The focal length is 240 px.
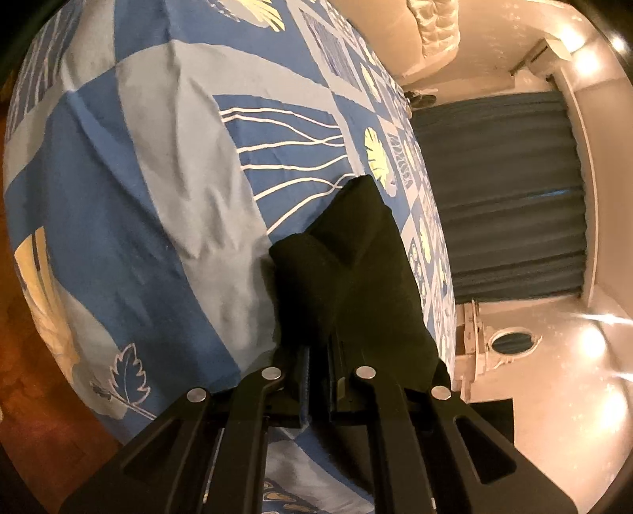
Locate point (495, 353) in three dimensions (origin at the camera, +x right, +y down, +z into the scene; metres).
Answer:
(2.297, 1.138, 2.331)

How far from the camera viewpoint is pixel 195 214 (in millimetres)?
87

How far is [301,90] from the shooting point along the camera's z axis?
16.7 cm

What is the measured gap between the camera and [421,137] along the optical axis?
2.41 m

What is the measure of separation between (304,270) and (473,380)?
3.06m

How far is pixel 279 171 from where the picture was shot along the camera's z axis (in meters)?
0.13

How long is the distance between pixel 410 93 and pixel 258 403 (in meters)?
2.71

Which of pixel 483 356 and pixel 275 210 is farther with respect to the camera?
pixel 483 356

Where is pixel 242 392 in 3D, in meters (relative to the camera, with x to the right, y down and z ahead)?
(-0.023, 0.039, 0.065)

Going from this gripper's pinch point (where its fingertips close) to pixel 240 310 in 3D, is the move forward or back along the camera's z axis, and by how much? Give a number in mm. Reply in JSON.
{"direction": "back", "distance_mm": 30}

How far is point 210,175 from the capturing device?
0.09 meters

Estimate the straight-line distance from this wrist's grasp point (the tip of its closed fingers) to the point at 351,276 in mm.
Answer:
38

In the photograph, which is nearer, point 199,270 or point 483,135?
point 199,270

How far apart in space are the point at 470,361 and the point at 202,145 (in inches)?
117.25

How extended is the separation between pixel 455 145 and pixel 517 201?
1.07 meters

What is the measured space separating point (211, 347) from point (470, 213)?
3.25m

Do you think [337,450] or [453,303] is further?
[453,303]

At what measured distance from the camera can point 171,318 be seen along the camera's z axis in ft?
0.26

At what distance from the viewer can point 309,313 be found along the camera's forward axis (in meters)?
0.11

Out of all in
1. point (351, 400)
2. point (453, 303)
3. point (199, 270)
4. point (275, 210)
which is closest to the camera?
point (351, 400)

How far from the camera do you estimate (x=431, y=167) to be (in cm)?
253.0

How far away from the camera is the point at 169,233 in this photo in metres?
0.08

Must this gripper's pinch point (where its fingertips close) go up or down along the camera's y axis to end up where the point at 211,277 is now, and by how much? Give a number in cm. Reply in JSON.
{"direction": "up", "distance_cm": 3.0}

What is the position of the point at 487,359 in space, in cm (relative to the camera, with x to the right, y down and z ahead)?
(213.4, 118.8, 230.8)

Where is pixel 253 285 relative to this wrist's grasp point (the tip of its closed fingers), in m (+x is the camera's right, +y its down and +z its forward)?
(-0.028, -0.026, -0.024)

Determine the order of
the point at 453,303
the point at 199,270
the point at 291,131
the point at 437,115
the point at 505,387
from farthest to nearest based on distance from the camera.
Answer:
1. the point at 437,115
2. the point at 505,387
3. the point at 453,303
4. the point at 291,131
5. the point at 199,270

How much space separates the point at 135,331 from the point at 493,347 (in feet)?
11.88
